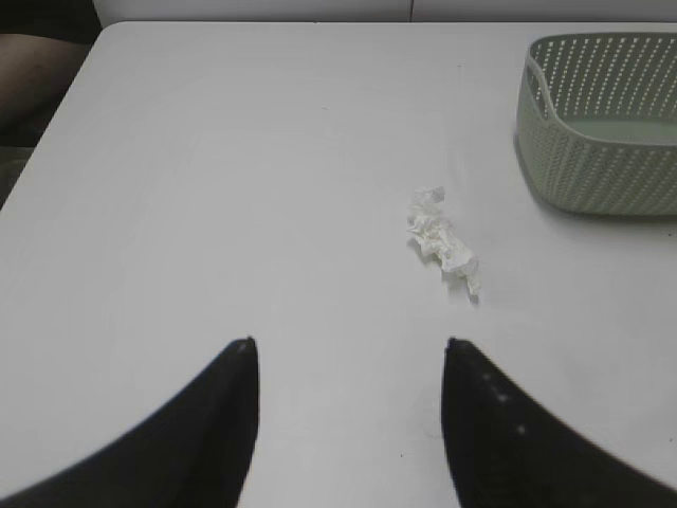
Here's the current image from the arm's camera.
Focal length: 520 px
In this photo, does the basket at (592, 170) lie less than 0.69 m from the point the shot was taken from?
Answer: yes
ok so point (335, 213) and point (168, 356), which one is further away from the camera in this shot
Answer: point (335, 213)
Assess if point (151, 47) is at a larger distance from the camera than point (359, 331).
Answer: yes
Please compute the straight-line distance between the basket at (592, 170) and point (359, 331). A rough figure will do.
Answer: 0.20 m
Give an estimate of the distance between point (168, 356) and point (662, 121). A rough figure will do.
Answer: 0.47 m
What's the z-distance of point (340, 111) from the camera? A rough figure will do.
Answer: 0.51 m
